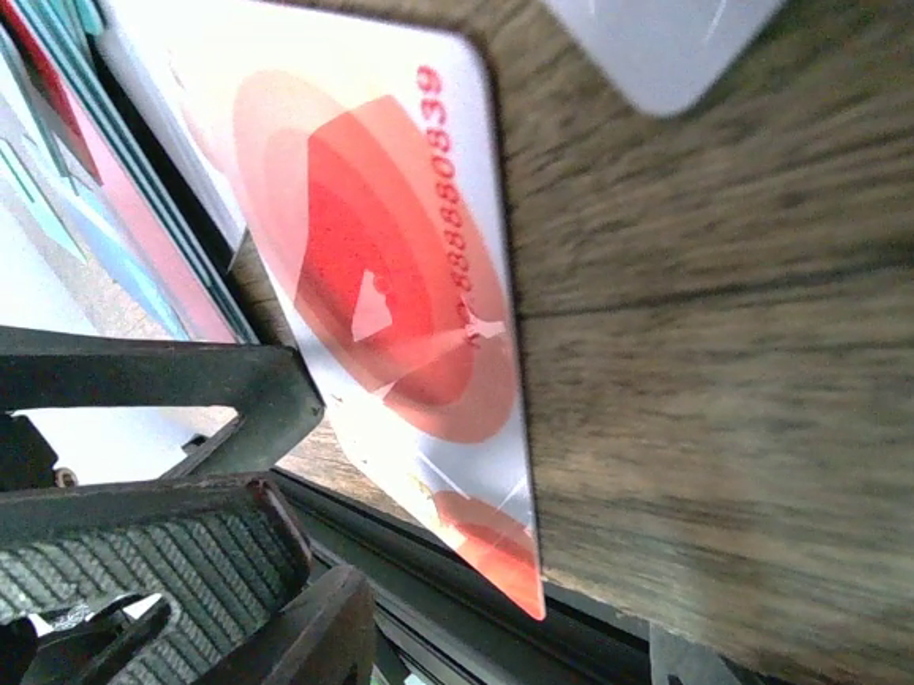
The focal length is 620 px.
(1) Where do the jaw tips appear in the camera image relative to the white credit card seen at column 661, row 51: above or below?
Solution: below
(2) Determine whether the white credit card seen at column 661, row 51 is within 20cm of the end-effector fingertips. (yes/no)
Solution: yes
